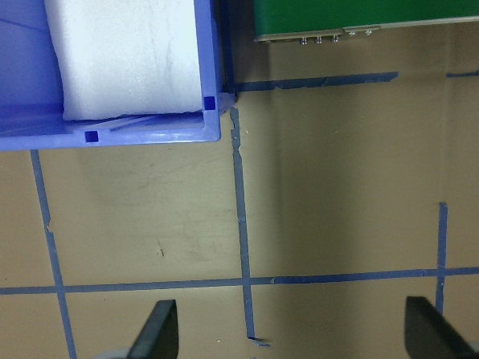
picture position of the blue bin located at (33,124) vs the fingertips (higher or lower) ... Higher
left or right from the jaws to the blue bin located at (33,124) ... Left
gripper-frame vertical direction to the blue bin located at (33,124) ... Up
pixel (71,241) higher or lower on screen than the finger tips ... Higher
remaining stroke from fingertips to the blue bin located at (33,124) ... 20cm
